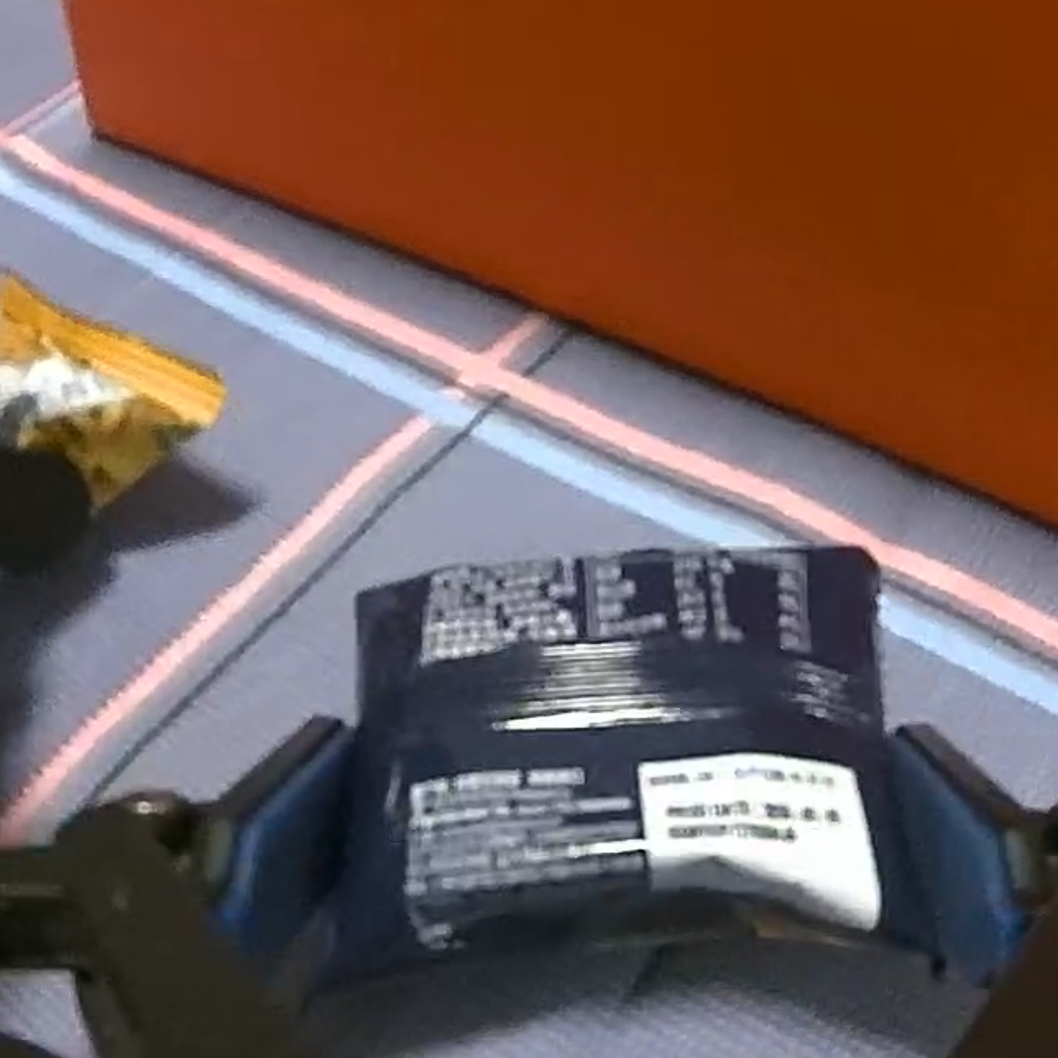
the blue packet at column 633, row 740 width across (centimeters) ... 5.5
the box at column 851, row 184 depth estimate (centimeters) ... 17.8
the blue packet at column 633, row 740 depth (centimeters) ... 11.9
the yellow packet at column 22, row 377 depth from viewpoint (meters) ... 0.170
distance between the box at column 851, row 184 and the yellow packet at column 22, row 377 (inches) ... 5.1
